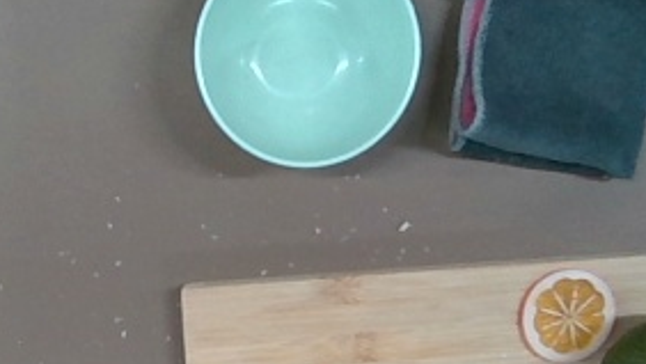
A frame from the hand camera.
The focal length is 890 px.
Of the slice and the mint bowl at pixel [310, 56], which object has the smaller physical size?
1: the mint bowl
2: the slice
2: the slice

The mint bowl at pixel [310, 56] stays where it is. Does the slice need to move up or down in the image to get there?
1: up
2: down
1: up

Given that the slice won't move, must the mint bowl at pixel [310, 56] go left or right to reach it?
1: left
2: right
2: right

